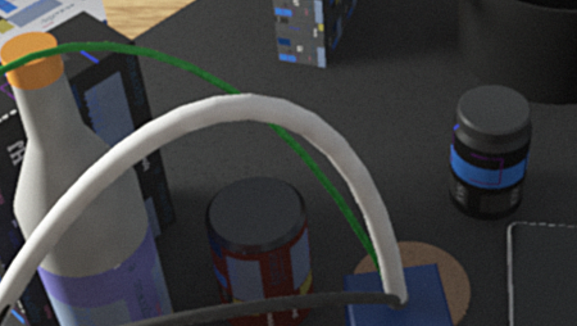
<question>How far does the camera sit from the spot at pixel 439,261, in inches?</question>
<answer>About 29.2 in.</answer>
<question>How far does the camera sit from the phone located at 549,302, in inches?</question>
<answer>About 27.6 in.</answer>
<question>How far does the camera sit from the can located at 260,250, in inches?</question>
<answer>About 24.9 in.</answer>
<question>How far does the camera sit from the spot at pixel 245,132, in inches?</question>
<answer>About 34.5 in.</answer>
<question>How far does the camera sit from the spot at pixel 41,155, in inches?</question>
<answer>About 20.9 in.</answer>
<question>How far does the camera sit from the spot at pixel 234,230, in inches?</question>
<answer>About 25.3 in.</answer>
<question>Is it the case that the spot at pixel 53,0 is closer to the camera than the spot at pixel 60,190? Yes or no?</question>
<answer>No.</answer>
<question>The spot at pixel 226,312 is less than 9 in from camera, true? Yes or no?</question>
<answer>No.</answer>
